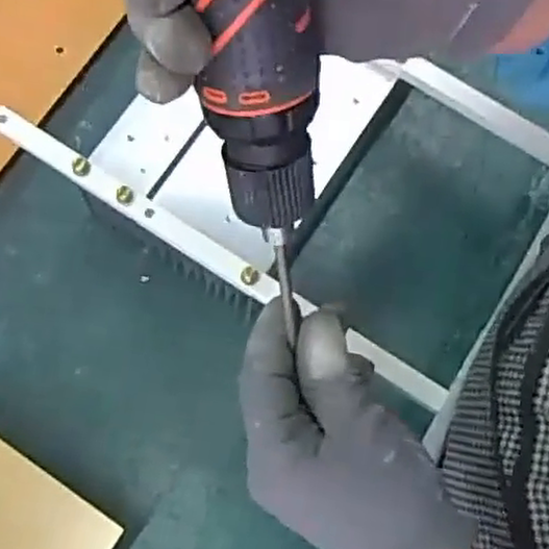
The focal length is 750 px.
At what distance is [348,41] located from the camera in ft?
0.81

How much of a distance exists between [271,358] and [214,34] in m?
0.15

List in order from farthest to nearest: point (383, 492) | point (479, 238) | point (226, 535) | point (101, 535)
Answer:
point (479, 238), point (226, 535), point (101, 535), point (383, 492)

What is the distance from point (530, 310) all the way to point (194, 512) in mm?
216

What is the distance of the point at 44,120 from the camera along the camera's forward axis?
1.583 ft

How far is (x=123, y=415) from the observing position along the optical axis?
17.36 inches

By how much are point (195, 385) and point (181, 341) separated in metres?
0.03

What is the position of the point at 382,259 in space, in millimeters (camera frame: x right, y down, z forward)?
(67, -9, 473)

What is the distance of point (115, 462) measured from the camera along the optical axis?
1.421 ft

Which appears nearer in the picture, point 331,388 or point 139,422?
point 331,388

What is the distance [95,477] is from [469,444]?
0.698 feet

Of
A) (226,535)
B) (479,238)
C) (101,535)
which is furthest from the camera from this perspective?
(479,238)

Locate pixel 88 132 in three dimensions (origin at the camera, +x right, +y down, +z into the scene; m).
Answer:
(-0.122, -0.092, 0.489)

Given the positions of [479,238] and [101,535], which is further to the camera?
[479,238]

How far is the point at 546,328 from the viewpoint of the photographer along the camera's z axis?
36.4 cm

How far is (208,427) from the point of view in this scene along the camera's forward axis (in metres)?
0.44

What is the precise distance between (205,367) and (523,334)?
0.18 m

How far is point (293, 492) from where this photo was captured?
1.021 feet

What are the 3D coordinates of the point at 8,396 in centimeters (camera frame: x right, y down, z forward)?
(-15.6, 7.2, 43.9)

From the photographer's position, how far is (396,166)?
48.1 cm

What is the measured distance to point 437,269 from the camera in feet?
1.55

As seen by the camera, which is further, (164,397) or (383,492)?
(164,397)
